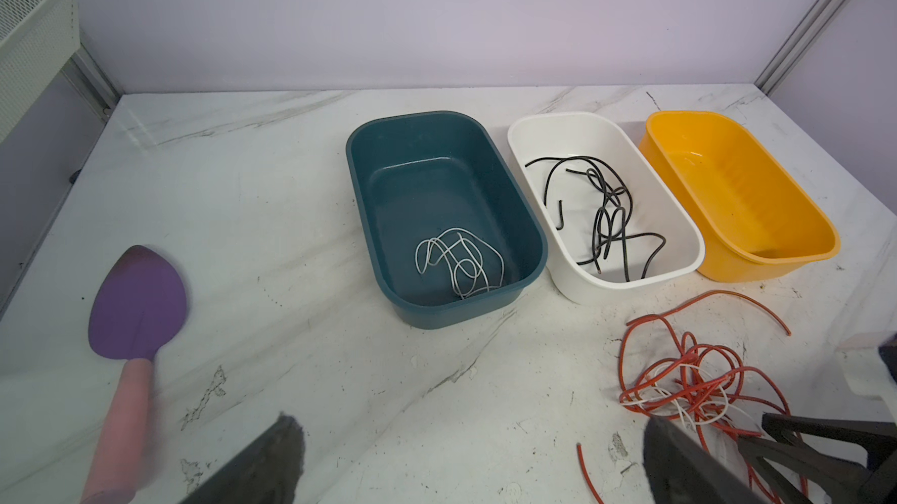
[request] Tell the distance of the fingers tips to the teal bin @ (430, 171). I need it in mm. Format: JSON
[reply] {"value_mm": 383}
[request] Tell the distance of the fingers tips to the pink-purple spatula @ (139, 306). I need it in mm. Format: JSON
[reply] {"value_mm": 369}
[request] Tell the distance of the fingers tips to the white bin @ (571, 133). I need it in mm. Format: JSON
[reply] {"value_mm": 447}
